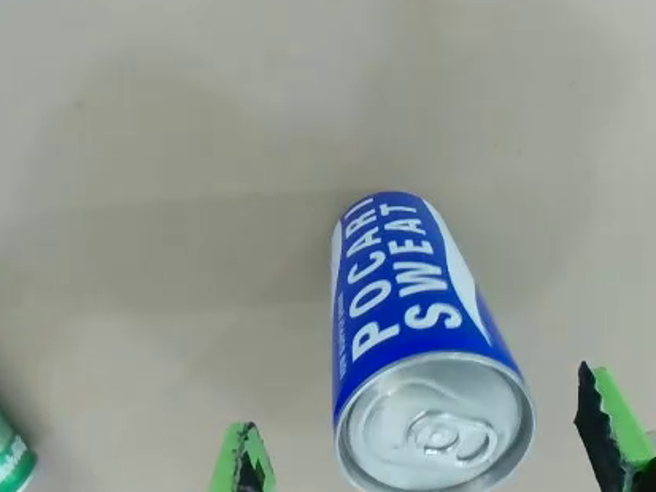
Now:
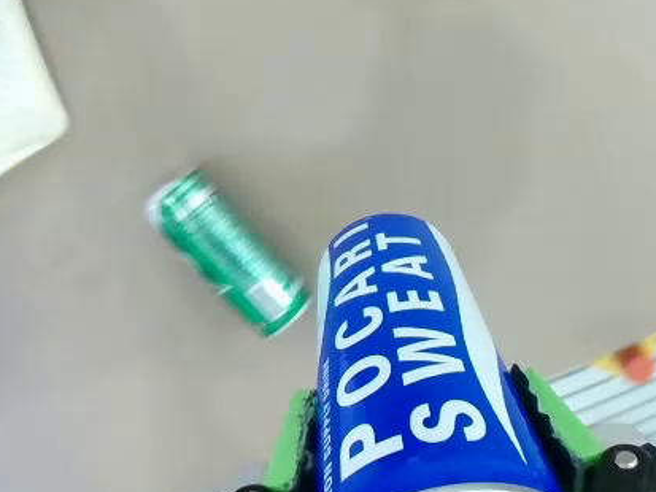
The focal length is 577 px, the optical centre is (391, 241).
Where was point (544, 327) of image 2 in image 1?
out of view
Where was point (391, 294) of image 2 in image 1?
moved
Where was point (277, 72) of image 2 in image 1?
[17, 165]
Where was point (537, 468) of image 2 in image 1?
on the gripper
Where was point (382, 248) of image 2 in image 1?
moved
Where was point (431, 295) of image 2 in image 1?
moved
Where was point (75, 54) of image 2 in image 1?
out of view
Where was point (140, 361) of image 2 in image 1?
out of view
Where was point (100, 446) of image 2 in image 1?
out of view
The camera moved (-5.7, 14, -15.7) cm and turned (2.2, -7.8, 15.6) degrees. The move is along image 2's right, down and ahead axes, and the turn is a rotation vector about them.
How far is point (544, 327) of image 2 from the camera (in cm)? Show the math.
Same point in image 1: out of view, so can't triangulate
Estimated depth ≈ 48.6 cm
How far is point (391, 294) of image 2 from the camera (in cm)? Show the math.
Same point in image 1: it moved, so can't triangulate
Estimated depth ≈ 14.6 cm
